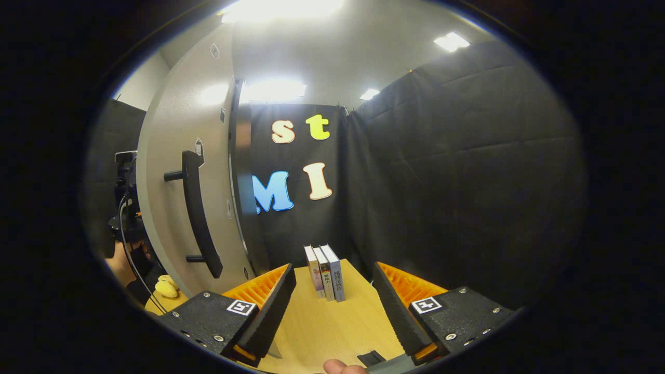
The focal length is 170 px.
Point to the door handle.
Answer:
(197, 218)

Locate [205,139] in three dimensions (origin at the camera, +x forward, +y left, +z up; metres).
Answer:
(0.215, 0.225, 0.104)

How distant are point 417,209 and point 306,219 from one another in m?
0.669

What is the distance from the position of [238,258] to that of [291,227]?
2.239 ft

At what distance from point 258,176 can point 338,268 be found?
2.775 feet

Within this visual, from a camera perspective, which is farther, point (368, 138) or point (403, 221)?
point (368, 138)

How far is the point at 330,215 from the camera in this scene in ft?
3.596

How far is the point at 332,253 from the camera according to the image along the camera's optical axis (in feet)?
1.740

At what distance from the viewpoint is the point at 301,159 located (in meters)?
1.163

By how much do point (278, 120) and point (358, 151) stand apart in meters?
0.727

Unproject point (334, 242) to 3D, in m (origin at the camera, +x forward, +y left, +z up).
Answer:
(1.064, -0.011, -0.394)

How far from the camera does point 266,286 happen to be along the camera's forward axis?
9.7cm

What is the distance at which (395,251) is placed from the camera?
0.855 meters

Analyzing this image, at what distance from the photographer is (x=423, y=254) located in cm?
69.7

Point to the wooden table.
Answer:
[332,322]

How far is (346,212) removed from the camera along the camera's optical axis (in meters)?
1.135

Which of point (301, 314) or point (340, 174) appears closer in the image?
point (301, 314)

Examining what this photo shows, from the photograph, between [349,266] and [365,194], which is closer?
[349,266]

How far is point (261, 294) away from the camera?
8.5 centimetres
